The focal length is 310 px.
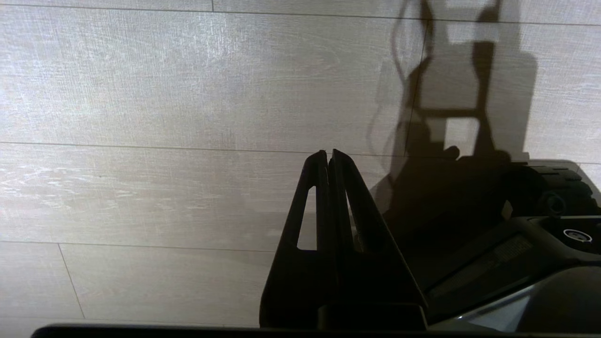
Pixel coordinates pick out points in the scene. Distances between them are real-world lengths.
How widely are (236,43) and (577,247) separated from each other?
1.485 ft

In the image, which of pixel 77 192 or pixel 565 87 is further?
pixel 77 192

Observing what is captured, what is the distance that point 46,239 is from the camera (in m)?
0.58

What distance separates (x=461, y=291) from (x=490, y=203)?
262 millimetres

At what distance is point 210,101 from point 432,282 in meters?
0.39

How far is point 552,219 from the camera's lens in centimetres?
33.0

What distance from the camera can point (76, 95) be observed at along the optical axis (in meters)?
0.46

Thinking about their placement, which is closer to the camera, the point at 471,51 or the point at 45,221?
the point at 471,51

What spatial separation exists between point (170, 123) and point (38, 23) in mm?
213

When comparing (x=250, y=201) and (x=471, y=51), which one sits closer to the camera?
(x=471, y=51)

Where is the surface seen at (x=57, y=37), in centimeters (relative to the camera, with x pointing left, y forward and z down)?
(34.3, 42.9, -18.8)

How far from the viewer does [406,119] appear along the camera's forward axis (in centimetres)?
46.4

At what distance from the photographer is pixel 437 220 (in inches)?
21.03

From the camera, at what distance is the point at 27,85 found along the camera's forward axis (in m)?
0.46

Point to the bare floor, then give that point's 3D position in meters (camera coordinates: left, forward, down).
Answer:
(140, 93), at (0.241, 0.457, -0.117)

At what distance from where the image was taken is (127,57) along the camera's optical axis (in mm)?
436

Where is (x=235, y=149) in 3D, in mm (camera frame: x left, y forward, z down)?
(106, 489, -35)

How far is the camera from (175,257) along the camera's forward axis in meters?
0.58
